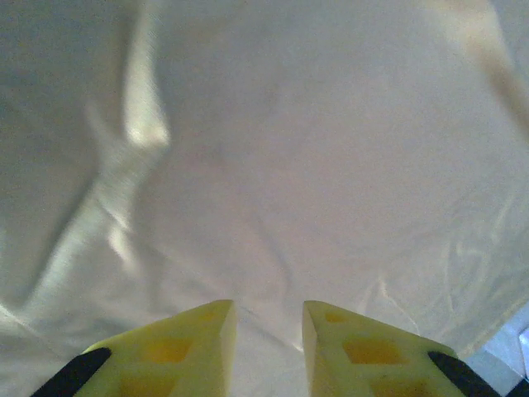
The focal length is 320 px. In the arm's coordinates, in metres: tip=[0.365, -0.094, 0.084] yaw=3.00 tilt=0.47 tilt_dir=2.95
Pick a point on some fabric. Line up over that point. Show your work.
Fabric: at (270, 155)
Spot straight below the gripper: (199, 206)
Error right in the picture ≈ 0.036 m
Error up in the picture ≈ 0.019 m
Picture right, in the arm's axes = (cos(yaw), sin(yaw)) = (cos(3.00), sin(3.00)) = (-0.990, 0.141)
Picture up, in the arm's axes = (-sin(yaw), cos(yaw)) = (-0.141, -0.990)
Move = error right · picture right + error up · picture up = 0.036 · (-0.990, 0.141) + 0.019 · (-0.141, -0.990) = (-0.038, -0.014) m
Target = tip + move = (0.365, -0.094) + (-0.038, -0.014) = (0.327, -0.108) m
Distance to move = √((-0.038)² + (-0.014)²) = 0.040 m
Lined up already (within 0.02 m)? 0.040 ≥ 0.02, so no
